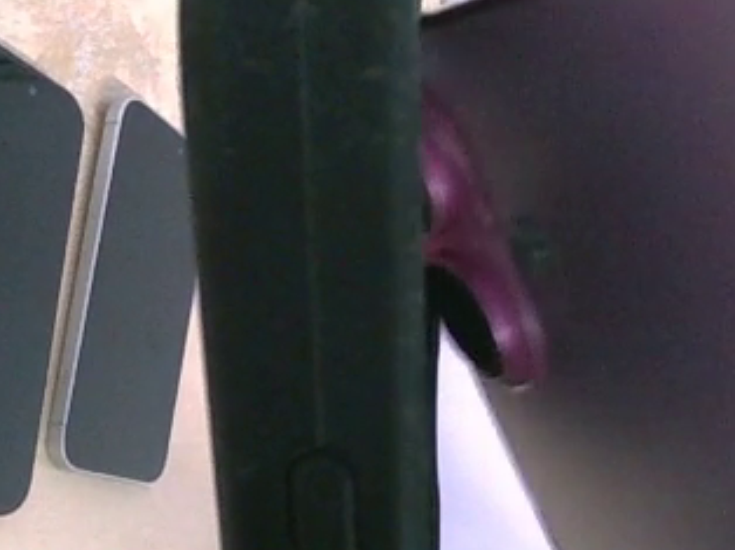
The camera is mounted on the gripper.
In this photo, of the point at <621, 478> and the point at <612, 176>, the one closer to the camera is the point at <612, 176>.
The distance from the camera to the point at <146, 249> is 36 centimetres.
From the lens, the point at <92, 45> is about 35 centimetres away.
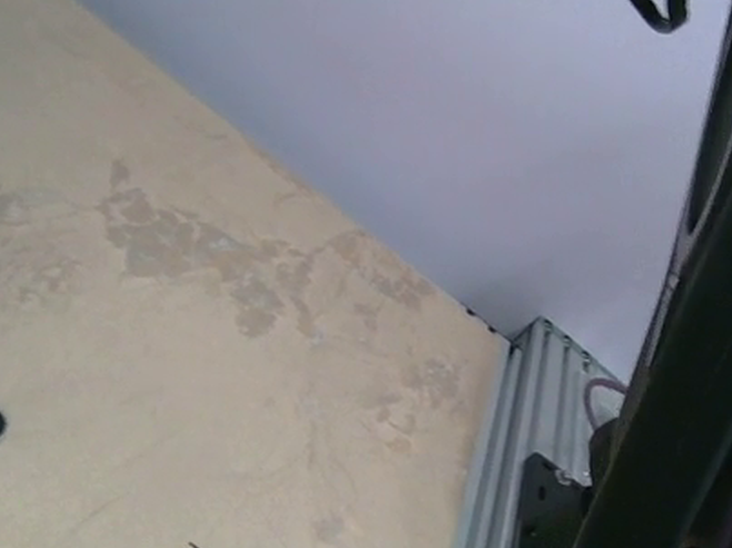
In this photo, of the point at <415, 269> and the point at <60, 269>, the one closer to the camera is the point at <60, 269>.
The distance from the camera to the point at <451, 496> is 51 centimetres.
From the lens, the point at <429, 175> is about 73 centimetres away.
